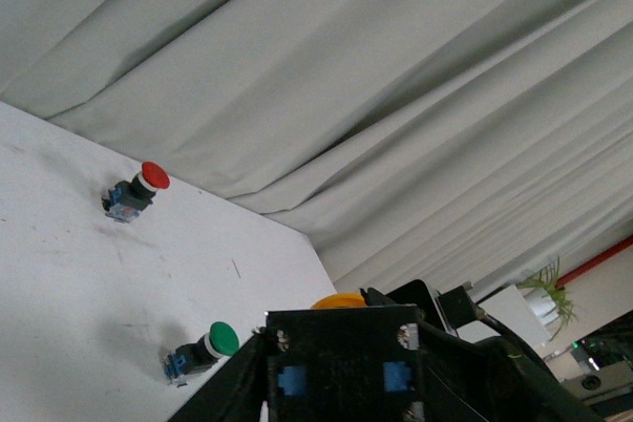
- Horizontal alignment with the green-capped button seen at (204,349) requires moving which way, left or right?
- left
- Find the gripper-frame vertical offset from the pointing axis to the green-capped button seen at (204,349). Give it in cm.
- Around 22.6 cm down, I think.
- How much distance separates the camera from the green-capped button seen at (204,349), in cm?
- Roughly 41.4 cm from the viewpoint.
